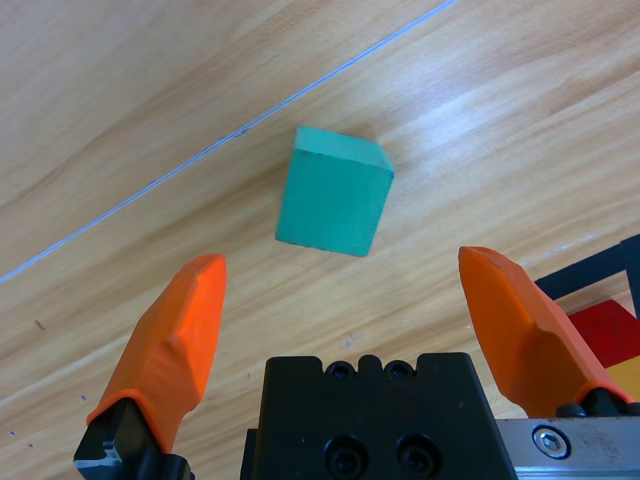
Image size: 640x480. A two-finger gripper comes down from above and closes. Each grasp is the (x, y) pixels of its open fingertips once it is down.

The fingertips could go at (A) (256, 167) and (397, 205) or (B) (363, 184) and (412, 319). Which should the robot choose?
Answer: A

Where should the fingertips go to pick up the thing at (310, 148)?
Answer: [[262, 166], [394, 194]]

